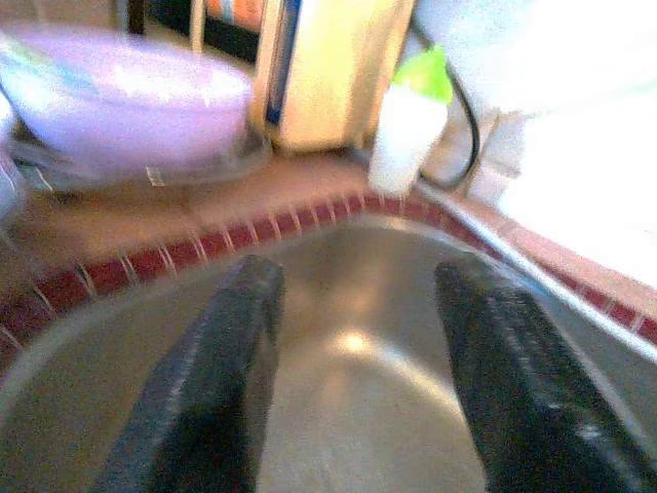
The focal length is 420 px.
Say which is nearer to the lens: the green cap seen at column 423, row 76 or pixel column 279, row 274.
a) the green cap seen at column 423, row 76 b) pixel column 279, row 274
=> b) pixel column 279, row 274
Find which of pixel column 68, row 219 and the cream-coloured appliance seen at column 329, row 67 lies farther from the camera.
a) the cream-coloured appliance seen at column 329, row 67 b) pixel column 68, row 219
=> a) the cream-coloured appliance seen at column 329, row 67
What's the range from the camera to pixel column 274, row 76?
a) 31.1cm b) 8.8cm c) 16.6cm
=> a) 31.1cm
